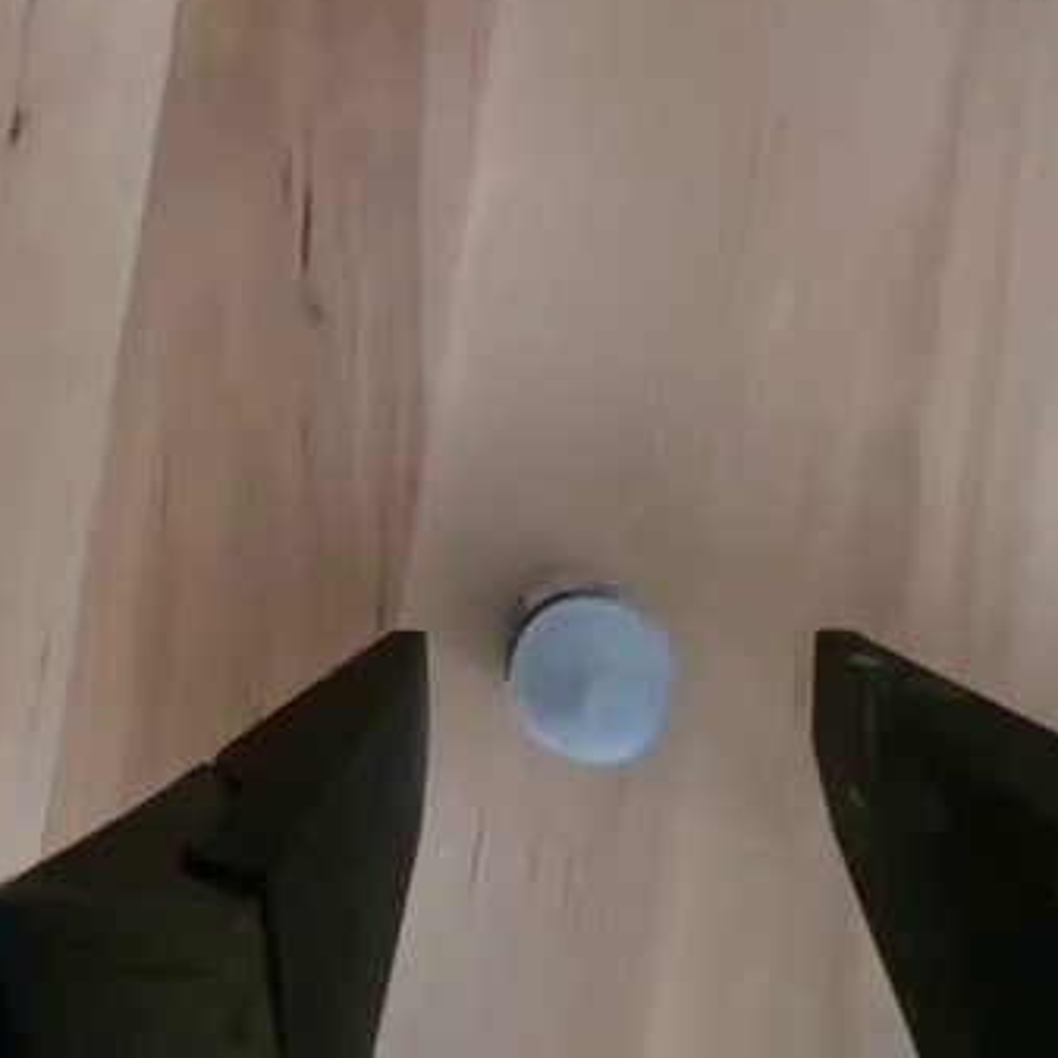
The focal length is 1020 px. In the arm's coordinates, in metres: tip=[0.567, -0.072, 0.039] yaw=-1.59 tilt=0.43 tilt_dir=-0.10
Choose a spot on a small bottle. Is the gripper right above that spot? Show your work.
Small bottle: at (591, 676)
Spot straight below the gripper: (630, 669)
Offset right in the picture ≈ -0.005 m
Offset up in the picture ≈ 0.000 m
Picture right, in the arm's axes = (cos(yaw), sin(yaw)) = (cos(-1.59), sin(-1.59)) = (-0.019, -1.000)
Picture up, in the arm's axes = (-sin(yaw), cos(yaw)) = (1.000, -0.019)
Move = offset right × picture right + offset up × picture up = -0.005 × (-0.019, -1.000) + 0.000 × (1.000, -0.019) = (0.000, 0.005) m
New position = tip + move = (0.567, -0.072) + (0.000, 0.005) = (0.567, -0.067) m
Distance to move = √(0.000² + 0.005²) = 0.005 m
Lined up (within 0.02 m)? 0.005 < 0.02, so yes
